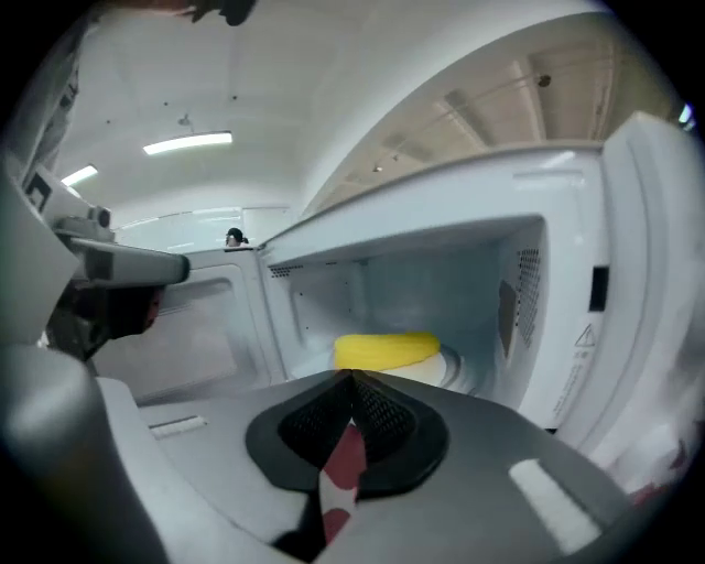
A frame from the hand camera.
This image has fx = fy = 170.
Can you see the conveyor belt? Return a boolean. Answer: False
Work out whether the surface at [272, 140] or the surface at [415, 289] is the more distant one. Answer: The surface at [272, 140]
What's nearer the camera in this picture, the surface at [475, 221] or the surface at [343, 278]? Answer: The surface at [475, 221]
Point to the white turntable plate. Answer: [451, 368]
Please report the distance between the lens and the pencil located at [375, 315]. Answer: No pencil in view
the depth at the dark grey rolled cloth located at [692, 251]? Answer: No dark grey rolled cloth in view
